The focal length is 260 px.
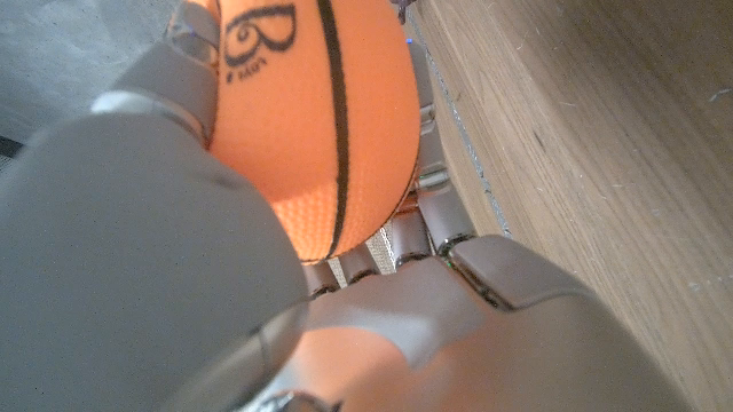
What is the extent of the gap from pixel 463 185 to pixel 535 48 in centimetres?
23.7

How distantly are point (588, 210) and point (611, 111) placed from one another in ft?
0.238

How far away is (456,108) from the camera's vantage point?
40.5 cm

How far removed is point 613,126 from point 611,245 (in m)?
0.083

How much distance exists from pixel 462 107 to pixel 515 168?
5.54 inches

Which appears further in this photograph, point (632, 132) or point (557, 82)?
point (557, 82)

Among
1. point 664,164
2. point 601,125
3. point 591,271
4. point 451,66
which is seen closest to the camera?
point 664,164

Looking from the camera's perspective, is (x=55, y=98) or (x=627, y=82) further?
(x=55, y=98)

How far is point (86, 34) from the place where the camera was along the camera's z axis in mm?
842

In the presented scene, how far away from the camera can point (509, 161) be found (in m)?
0.301

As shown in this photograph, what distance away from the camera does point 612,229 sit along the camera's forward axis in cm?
19.3

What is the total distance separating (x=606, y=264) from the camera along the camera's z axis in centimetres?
20.5

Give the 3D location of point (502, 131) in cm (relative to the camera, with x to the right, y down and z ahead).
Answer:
(16.6, -8.7, 30.1)

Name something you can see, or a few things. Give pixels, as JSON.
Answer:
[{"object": "ball", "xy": [315, 126]}]

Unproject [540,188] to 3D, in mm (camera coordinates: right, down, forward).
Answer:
(181, -22, 260)

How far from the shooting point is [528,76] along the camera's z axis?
24.2 centimetres

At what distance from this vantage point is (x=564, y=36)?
0.647ft

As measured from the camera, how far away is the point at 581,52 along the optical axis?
187 mm
